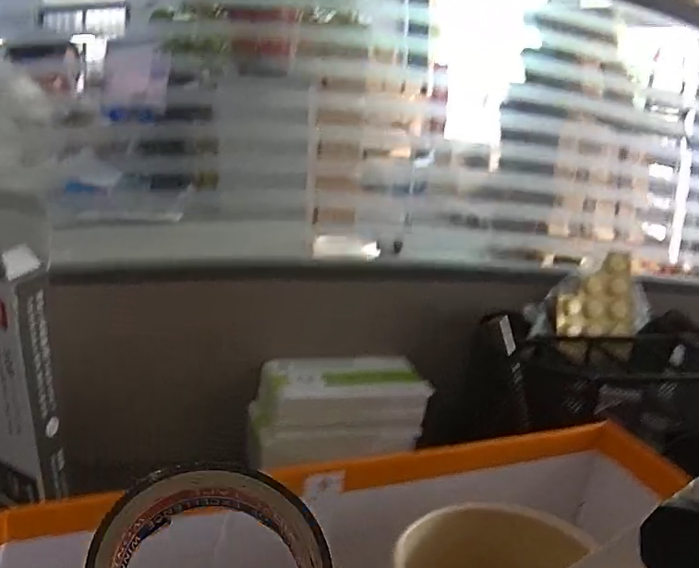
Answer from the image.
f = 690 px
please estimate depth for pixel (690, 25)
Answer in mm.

Looks like 451 millimetres.

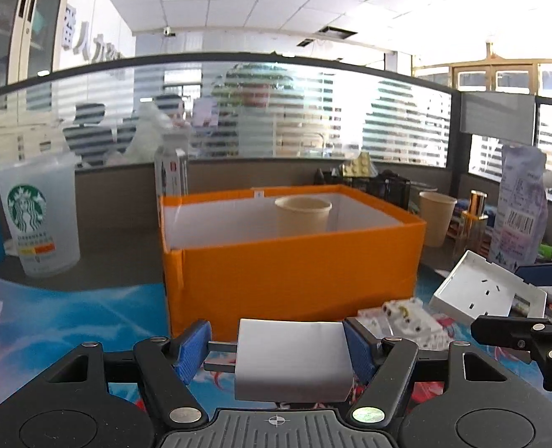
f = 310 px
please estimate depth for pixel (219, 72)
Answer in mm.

Looks like 549 millimetres.

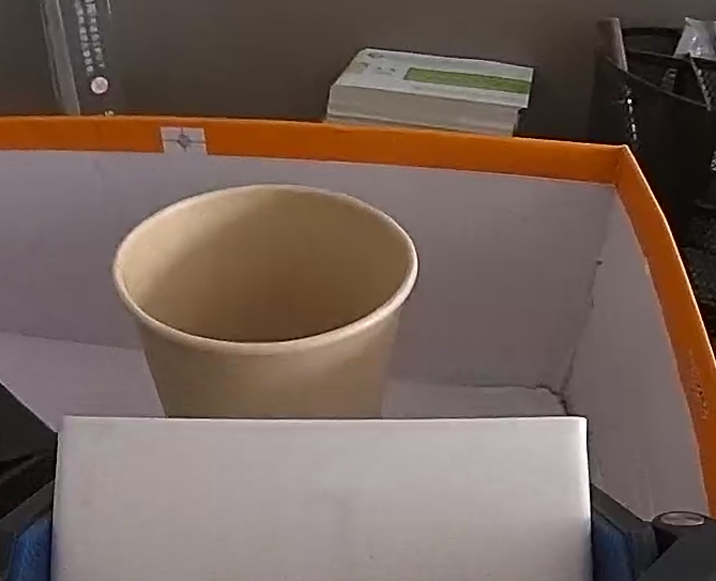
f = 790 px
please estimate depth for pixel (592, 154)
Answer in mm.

Looks like 234 millimetres.

